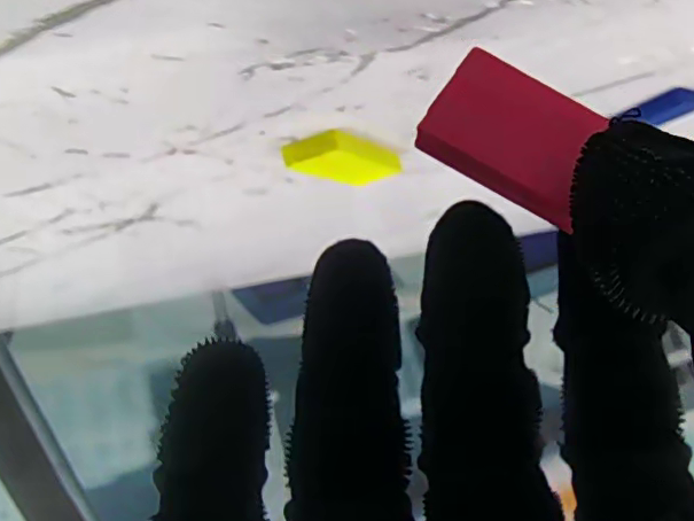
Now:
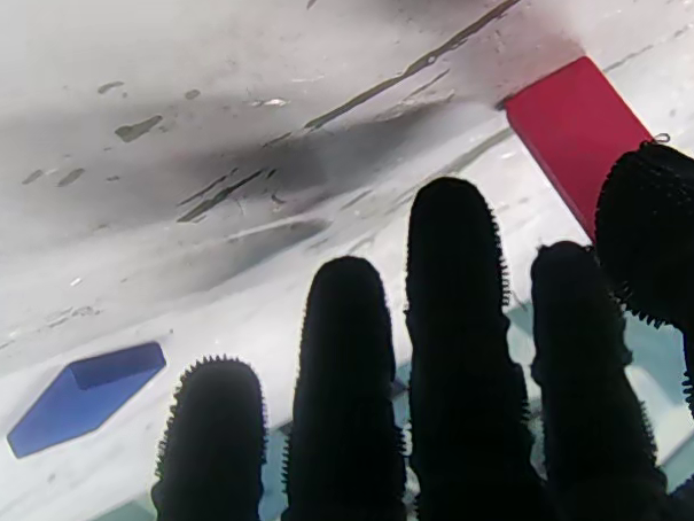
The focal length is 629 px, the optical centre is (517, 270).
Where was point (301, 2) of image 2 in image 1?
out of view
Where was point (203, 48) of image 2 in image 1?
out of view
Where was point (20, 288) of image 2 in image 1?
out of view
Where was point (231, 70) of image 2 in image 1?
out of view
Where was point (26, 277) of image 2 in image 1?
out of view
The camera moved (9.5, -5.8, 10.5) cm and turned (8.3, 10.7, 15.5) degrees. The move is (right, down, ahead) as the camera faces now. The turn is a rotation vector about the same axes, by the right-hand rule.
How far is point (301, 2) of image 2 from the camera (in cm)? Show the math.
Same point in image 1: out of view, so can't triangulate
Depth ≈ 6.5 cm
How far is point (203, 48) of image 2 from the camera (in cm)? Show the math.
Same point in image 1: out of view, so can't triangulate
Depth ≈ 6.3 cm
